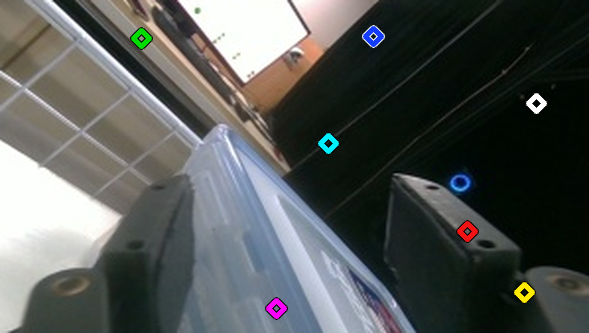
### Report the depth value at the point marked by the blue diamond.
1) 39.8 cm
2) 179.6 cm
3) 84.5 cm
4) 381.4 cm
2

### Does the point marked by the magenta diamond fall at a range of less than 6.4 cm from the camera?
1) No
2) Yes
1

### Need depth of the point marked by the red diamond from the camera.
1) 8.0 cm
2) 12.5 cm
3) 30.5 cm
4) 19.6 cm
1

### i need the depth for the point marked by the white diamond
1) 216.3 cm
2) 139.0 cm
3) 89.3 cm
2

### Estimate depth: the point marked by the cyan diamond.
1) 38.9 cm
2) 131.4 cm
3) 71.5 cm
2

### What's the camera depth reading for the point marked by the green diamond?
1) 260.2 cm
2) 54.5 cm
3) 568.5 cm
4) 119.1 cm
4

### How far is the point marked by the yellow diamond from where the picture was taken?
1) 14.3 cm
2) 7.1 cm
2

